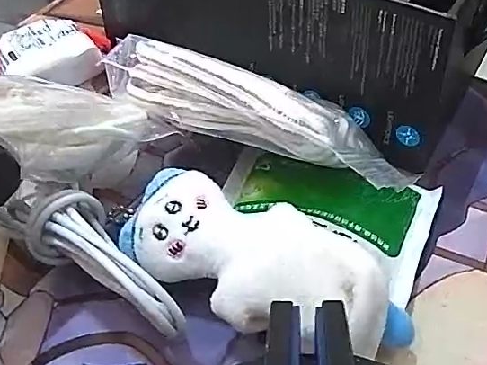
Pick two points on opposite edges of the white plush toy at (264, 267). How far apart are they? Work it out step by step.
True size ≈ 9.1 cm
Endpoints: (143, 198), (398, 345)
Size in pixels = sqrt((398 - 143)^2 + (345 - 198)^2) = 294 px
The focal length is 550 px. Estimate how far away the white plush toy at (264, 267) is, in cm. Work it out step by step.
Depth = focal length * true size / size in pixels = 550 * 9.1 / 294 = 17.0 cm
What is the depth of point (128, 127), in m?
0.175
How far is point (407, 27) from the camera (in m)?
0.180
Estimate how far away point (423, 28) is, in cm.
17.6
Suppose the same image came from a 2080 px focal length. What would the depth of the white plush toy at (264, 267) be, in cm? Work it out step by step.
Depth = focal length * true size / size in pixels = 2080 * 9.1 / 294 = 64.4 cm
